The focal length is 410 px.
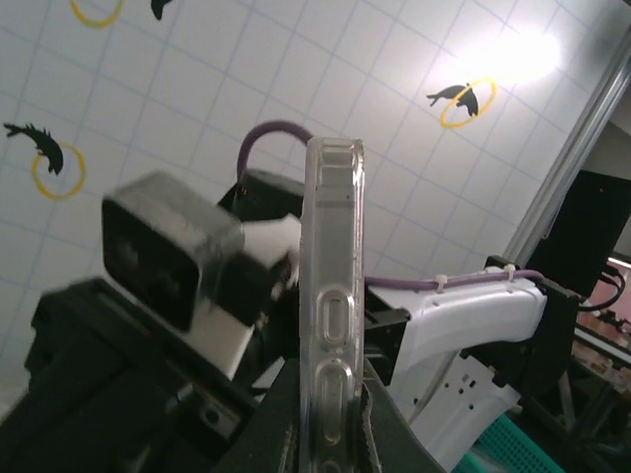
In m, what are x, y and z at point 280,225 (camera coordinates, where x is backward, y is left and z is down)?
(-0.155, 0.013, -0.004)

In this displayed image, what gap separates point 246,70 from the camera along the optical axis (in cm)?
59.6

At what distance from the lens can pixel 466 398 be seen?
0.418 m

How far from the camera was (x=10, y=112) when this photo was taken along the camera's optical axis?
544 millimetres

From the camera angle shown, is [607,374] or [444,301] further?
[607,374]

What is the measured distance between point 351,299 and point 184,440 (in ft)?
0.390

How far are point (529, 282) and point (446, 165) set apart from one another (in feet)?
1.187

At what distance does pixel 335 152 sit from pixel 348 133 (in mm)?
598

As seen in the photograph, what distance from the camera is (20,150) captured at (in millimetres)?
558

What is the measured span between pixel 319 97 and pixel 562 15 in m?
0.449

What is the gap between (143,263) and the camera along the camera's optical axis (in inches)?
5.19

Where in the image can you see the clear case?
(332,258)

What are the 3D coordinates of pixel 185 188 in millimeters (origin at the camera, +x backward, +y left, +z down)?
(-138, 44, -16)

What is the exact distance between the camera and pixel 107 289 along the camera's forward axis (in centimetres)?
17.6

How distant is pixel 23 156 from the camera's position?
560 mm

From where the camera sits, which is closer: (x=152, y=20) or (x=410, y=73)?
(x=152, y=20)

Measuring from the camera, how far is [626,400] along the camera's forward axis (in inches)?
103.58

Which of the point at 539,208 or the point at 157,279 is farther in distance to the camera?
the point at 539,208
